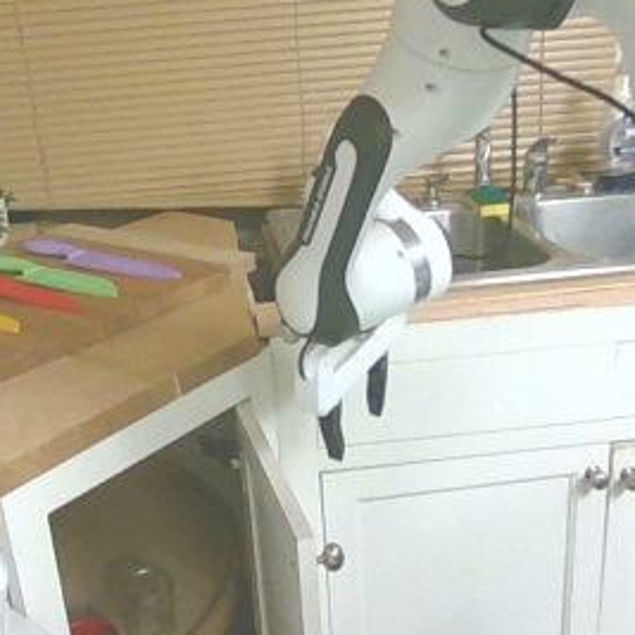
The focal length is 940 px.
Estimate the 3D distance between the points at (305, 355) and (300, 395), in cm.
5.2
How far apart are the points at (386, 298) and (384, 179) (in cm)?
14.7
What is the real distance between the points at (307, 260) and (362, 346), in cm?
23.7
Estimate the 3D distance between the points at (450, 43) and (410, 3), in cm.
4.4
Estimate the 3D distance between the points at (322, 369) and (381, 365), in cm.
15.4
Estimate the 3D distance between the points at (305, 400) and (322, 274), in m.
0.219
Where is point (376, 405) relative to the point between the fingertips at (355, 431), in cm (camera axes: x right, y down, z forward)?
2.8, -3.1, 1.5
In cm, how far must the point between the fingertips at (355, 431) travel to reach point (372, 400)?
4.6
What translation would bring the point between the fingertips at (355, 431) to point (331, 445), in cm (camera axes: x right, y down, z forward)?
-3.1, 1.3, -3.6
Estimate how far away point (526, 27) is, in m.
0.684
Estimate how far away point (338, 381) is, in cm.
103.1
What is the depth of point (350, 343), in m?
1.037
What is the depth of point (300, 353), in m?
0.979
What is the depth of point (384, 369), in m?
1.135
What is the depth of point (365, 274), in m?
0.858
